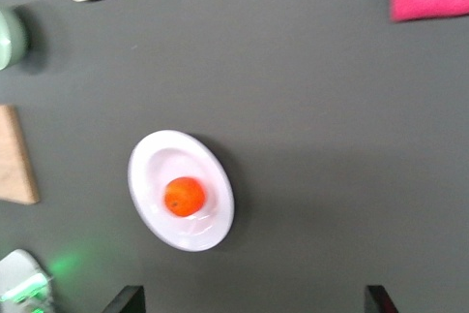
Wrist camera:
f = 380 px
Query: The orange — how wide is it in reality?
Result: 68 mm
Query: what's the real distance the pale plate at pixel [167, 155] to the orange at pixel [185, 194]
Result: 87 mm
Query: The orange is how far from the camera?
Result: 611 mm
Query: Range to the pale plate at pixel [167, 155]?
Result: 653 mm
